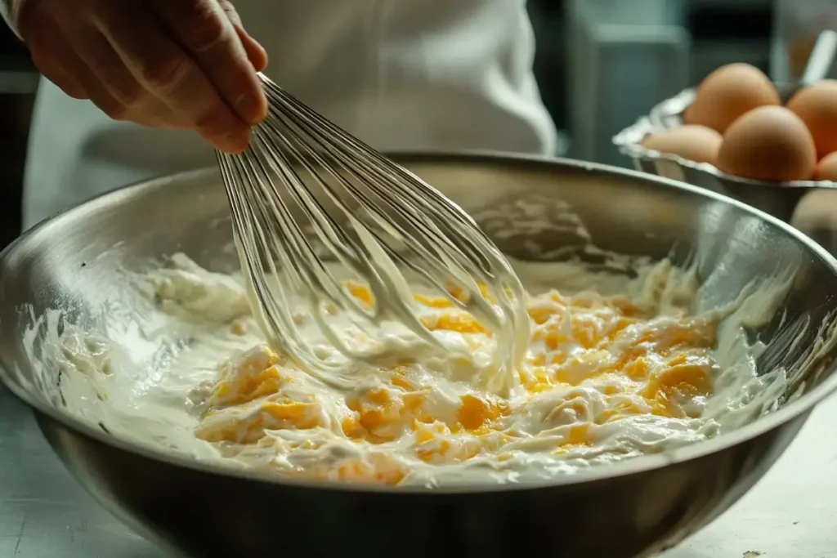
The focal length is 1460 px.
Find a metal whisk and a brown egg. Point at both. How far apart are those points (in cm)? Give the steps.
Metal whisk: at (360, 236), depth ≈ 59.7 cm
Brown egg: at (730, 96), depth ≈ 81.9 cm
Offset across the image ≈ 21.5 cm
Depth offset = 81.9 - 59.7 = 22.2 cm
Straight-line distance = √(offset across the image² + depth offset²) = √(21.5² + 22.2²) = 30.9 cm
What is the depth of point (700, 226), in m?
0.645
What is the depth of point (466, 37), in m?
0.771
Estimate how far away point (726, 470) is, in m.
0.451
